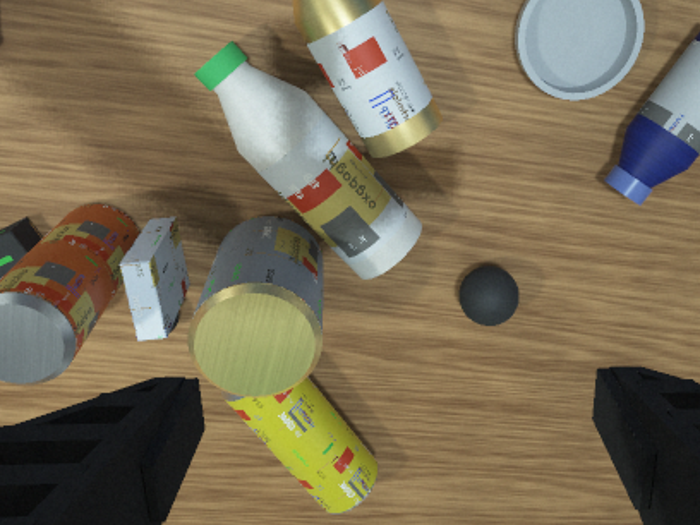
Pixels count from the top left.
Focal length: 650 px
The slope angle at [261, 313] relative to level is 0 degrees.
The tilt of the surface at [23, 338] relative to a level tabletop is 0 degrees.
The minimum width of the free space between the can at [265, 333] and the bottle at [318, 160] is 0.01 m.
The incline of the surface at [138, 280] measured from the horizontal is 0 degrees.
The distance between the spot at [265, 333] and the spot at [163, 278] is 0.09 m.
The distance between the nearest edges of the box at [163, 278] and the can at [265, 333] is 0.02 m.
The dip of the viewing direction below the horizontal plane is 65 degrees.
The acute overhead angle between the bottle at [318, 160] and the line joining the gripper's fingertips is 52 degrees.
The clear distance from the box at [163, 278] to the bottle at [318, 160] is 0.07 m.
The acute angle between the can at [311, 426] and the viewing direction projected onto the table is 29 degrees.
